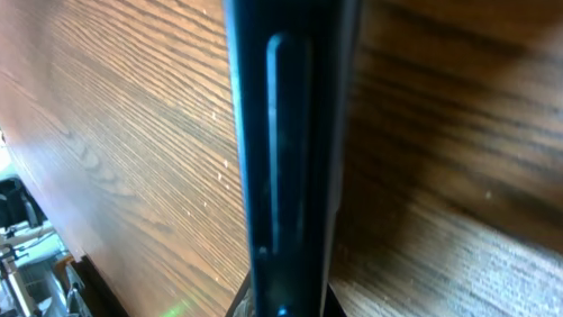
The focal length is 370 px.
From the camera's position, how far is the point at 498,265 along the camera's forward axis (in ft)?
0.299

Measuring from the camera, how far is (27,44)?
14.46 inches

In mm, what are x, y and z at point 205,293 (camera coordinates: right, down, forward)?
(-48, 86, 235)

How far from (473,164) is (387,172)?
0.025 m

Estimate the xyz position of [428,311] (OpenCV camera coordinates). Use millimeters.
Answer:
(46, 48, 112)

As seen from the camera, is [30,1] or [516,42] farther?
[30,1]

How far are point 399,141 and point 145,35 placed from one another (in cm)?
14.7

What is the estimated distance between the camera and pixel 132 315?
396 millimetres

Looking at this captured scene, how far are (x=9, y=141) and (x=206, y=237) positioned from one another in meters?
0.629

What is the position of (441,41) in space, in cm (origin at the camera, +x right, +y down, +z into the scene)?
(3.8, -2.8, 8.5)

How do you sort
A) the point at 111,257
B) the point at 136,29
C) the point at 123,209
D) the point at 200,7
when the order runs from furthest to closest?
the point at 111,257
the point at 123,209
the point at 136,29
the point at 200,7

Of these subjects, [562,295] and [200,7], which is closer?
[562,295]

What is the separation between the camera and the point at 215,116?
165 mm

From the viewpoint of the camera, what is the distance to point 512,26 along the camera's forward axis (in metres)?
0.073

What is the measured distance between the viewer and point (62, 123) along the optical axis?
0.363 metres

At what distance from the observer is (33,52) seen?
0.362 metres

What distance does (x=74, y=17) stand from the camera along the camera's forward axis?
25.3 centimetres

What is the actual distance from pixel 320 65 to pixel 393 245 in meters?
0.085

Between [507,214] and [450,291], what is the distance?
3.2cm

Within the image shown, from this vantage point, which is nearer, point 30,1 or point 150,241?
point 150,241

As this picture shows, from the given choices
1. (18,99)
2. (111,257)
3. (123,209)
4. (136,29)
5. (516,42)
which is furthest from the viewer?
(18,99)

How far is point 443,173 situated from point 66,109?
34.1cm

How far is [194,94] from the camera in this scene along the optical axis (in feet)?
0.564
